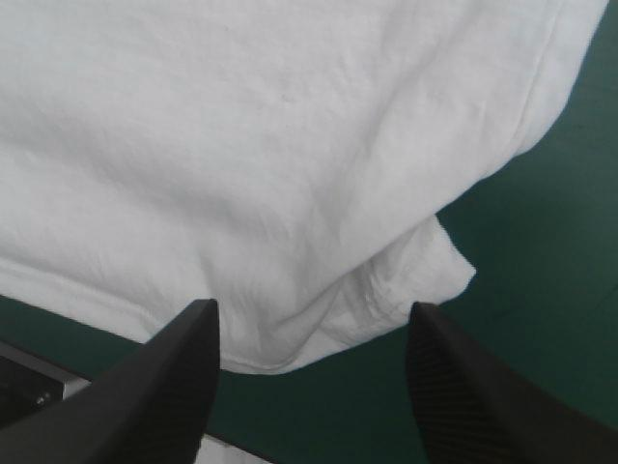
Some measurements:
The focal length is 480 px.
(1) Looking at the wrist camera feed, what's the up/down separation between the T-shirt seen at column 251, row 164 and the gripper's pointing line? Measure in inches. Format: JSON Count up as positive.
Solution: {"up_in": 1.0}
(2) left or right to line up w/ the T-shirt seen at column 251, row 164? Format: JSON
Solution: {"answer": "left"}
(3) how far ahead of the gripper tips is the T-shirt seen at column 251, row 164 along its axis
Measure in inches. Format: JSON
Solution: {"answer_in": 2.7}
